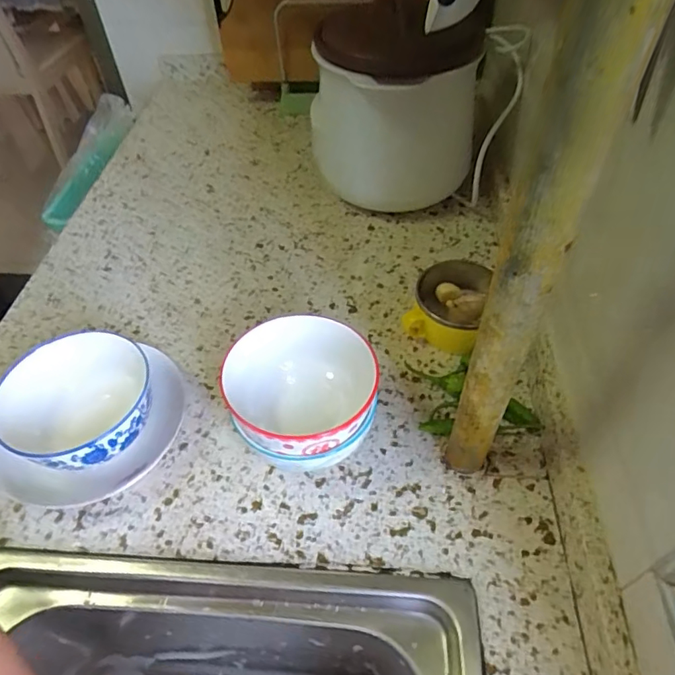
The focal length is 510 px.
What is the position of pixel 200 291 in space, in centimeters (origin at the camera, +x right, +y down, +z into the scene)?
(-16.3, -5.4, 61.1)

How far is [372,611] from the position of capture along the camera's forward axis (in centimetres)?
39.1

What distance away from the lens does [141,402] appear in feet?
1.41

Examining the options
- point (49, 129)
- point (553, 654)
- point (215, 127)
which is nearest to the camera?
point (553, 654)

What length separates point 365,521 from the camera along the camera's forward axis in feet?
1.40

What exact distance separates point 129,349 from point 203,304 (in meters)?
0.14

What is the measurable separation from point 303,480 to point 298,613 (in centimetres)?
10.3

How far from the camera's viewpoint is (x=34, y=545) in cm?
42.5

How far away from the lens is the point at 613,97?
7.08 inches

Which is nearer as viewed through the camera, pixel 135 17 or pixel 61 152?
pixel 135 17

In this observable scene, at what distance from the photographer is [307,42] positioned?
0.78 m

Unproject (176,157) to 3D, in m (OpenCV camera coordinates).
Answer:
(-0.253, -0.282, 0.801)

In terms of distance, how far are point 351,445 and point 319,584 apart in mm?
105

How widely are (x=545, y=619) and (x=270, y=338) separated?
0.30 m

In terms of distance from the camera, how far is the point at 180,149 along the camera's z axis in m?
0.82

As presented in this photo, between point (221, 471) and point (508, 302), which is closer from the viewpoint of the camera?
point (508, 302)

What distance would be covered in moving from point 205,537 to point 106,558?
79 mm

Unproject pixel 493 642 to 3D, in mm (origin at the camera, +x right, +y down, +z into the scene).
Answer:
(110, 215, 369)

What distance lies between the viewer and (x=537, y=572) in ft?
1.30

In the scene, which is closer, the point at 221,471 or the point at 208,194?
the point at 221,471

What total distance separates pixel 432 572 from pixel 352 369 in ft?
0.58

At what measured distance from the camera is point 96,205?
2.400 ft

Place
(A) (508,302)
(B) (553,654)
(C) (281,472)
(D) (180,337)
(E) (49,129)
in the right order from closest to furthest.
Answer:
(A) (508,302), (B) (553,654), (C) (281,472), (D) (180,337), (E) (49,129)
